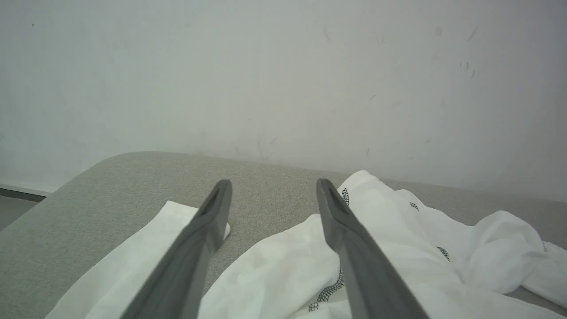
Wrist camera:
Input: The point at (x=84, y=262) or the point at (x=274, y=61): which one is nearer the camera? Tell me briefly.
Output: The point at (x=84, y=262) is nearer.
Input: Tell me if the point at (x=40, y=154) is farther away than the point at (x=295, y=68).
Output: Yes.
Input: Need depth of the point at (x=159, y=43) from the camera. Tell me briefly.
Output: Depth: 17.0 inches.
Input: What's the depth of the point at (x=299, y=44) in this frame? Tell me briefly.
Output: I'd estimate 16.3 inches.
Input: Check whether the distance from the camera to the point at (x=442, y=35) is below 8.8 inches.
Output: No.
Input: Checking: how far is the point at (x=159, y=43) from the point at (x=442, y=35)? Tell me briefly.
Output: Estimated: 21.4 inches.
